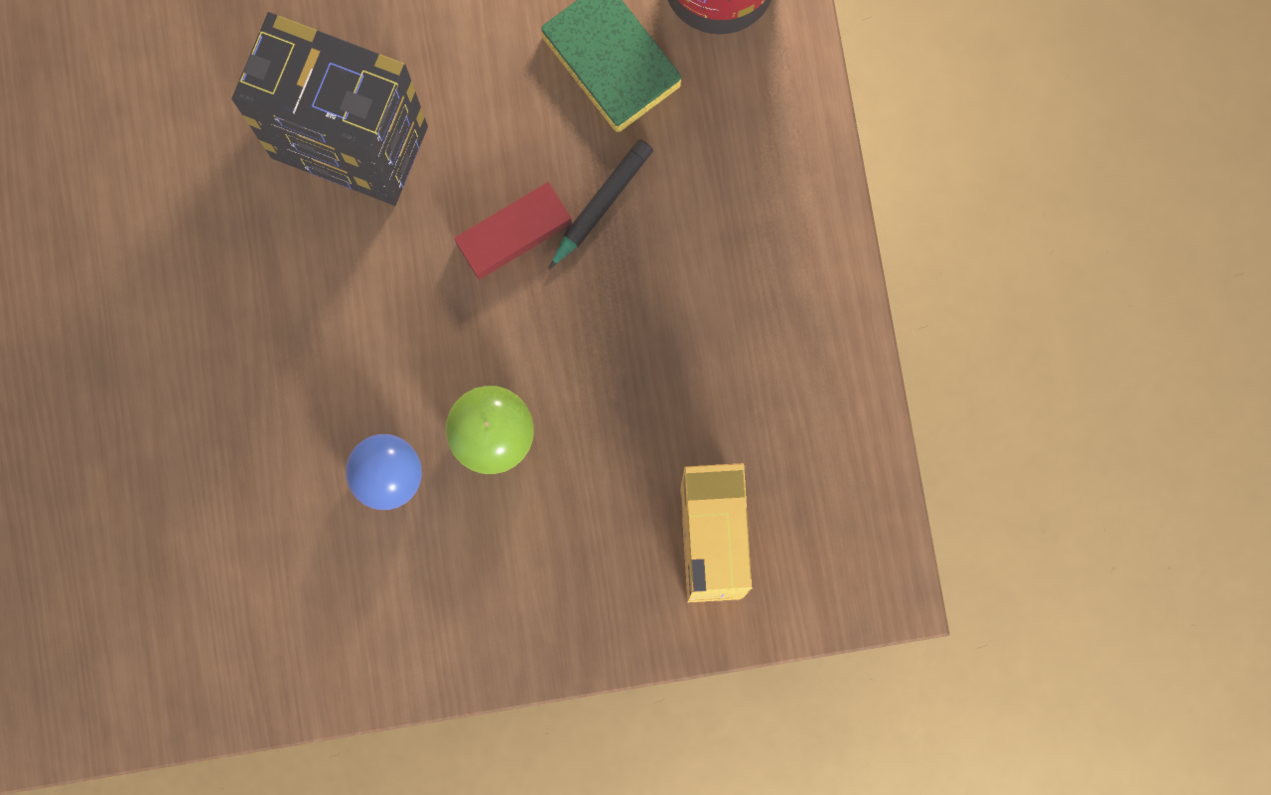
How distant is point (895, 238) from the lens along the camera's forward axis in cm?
262.6

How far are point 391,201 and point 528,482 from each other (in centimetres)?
24.0

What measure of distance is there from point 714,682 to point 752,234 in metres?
0.824

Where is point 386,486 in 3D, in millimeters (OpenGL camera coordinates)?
(-184, -66, -1783)

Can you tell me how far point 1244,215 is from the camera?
262.8 cm

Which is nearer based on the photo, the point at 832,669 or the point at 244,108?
the point at 244,108

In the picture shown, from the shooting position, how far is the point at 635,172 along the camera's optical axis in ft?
6.095

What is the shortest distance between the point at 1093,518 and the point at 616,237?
0.920 metres

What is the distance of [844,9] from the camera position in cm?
265.8

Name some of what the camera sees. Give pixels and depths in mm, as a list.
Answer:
- ball (383, 472): 1781 mm
- sponge (612, 59): 1851 mm

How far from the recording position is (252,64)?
1.688 meters

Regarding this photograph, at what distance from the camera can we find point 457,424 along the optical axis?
5.868 ft

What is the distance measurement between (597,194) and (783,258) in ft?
0.499

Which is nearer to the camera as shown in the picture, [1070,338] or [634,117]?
[634,117]

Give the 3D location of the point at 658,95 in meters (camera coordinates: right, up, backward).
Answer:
(0.018, 0.231, -1.851)

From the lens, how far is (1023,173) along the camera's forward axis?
2.635 m

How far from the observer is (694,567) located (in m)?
1.661

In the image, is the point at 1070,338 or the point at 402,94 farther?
the point at 1070,338
